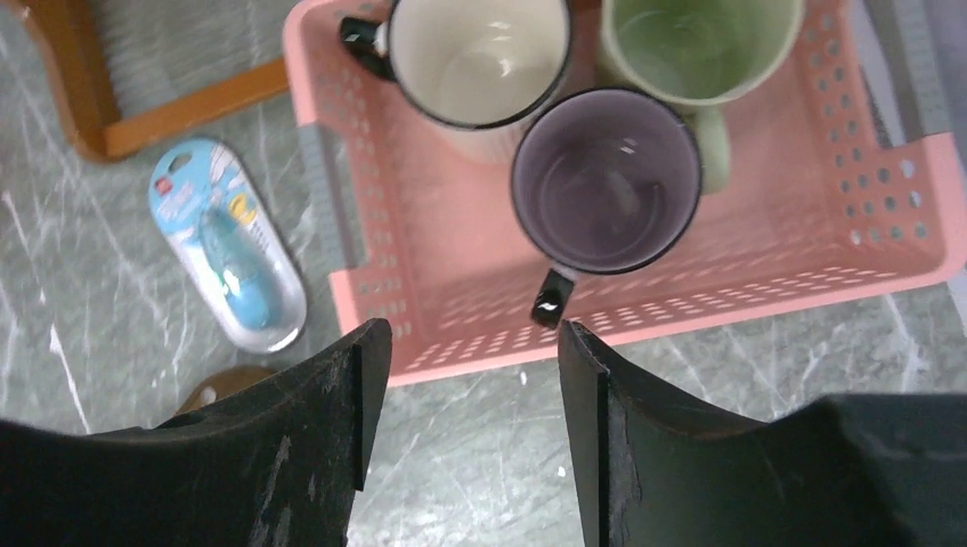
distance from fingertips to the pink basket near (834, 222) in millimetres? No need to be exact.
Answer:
258 mm
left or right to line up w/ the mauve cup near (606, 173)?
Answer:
right
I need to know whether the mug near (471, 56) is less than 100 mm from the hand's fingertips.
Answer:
no
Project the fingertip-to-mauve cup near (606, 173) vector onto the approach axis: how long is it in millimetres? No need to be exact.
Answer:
160 mm
